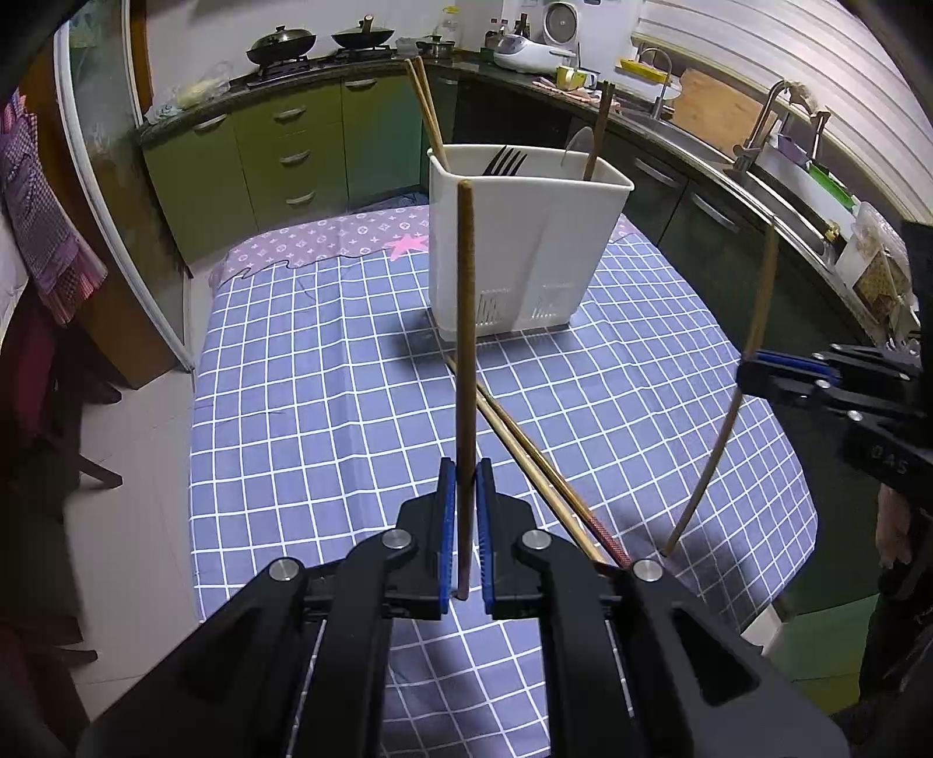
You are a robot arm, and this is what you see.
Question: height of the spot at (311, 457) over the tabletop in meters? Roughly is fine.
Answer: 0.00m

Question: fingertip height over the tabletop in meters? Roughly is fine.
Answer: 0.12m

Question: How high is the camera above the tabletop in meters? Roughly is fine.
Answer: 0.25m

